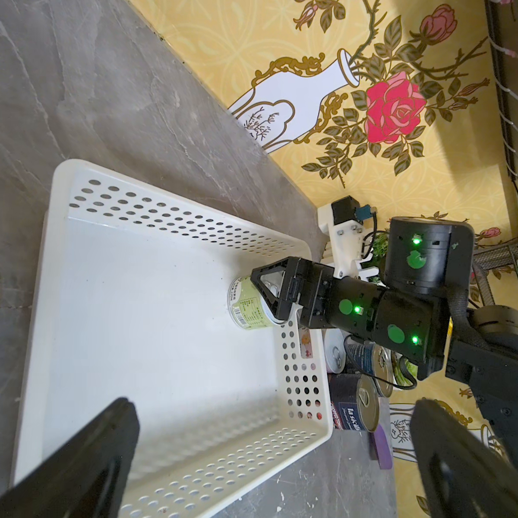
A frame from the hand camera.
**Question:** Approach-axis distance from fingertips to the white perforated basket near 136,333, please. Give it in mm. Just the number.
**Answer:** 167

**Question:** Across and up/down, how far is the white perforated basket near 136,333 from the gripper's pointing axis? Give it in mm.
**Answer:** 137 to the left and 117 down

